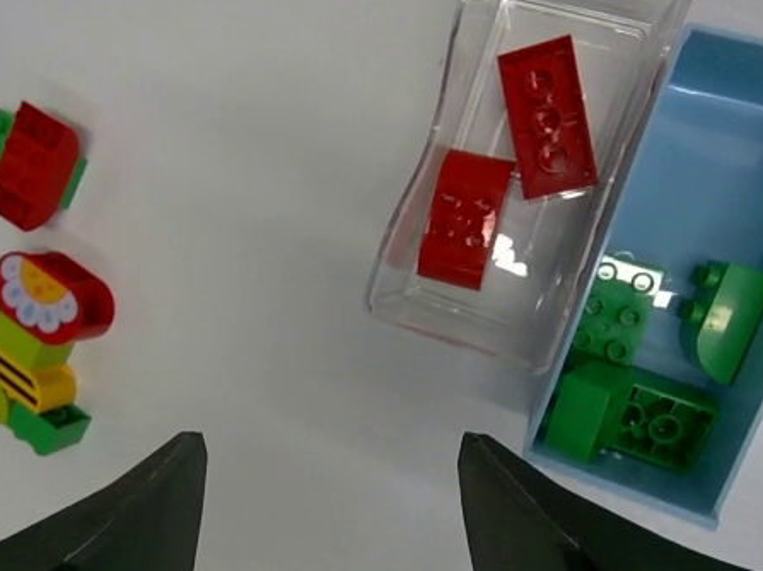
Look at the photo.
1. so is the light blue bin at pixel (758,150) within 20cm of the fingertips in a straight line or what?
no
2. where is the light blue bin at pixel (758,150) relative to the green lego brick at pixel (724,316) in camera left/right, up/down, forward/back terms? Use centimeters.
2.5cm right, 7.2cm up, 1.6cm forward
